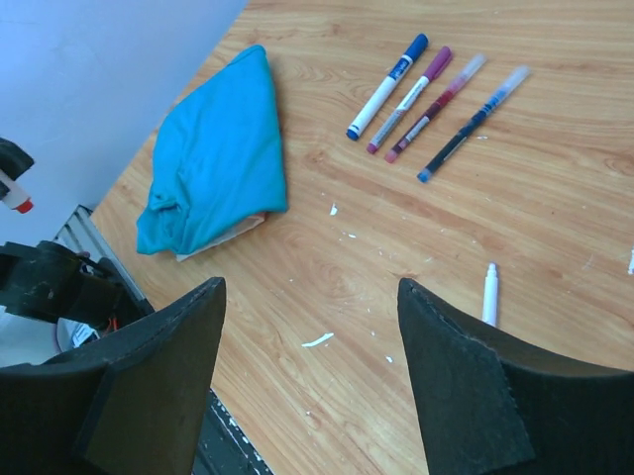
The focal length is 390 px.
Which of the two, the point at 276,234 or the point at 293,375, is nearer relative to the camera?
the point at 293,375

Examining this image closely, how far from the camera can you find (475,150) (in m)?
0.355

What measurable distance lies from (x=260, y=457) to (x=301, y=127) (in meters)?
0.375

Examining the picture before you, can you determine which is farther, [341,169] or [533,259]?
[341,169]

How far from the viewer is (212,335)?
0.430 ft

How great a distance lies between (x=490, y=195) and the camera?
32.9 centimetres

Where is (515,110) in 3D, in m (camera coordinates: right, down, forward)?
(0.184, -0.115, 0.350)

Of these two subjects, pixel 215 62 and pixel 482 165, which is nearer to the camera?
pixel 482 165

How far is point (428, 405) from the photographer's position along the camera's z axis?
0.110m

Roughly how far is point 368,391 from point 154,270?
0.355 metres

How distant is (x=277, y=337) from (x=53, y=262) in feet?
0.916

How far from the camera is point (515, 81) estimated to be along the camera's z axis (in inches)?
14.03

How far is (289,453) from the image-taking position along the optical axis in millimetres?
324

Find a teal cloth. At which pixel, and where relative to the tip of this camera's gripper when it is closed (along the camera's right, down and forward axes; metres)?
(213, 158), offset (-0.132, -0.125, 0.381)

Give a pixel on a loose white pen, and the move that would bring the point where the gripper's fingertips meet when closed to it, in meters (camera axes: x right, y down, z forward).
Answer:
[489,292], offset (0.139, 0.024, 0.141)

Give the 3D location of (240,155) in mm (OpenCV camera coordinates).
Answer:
(-94, -101, 489)

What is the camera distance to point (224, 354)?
40.7 cm

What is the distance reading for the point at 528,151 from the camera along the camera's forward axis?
0.327 meters

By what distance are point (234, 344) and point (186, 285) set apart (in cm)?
12.2
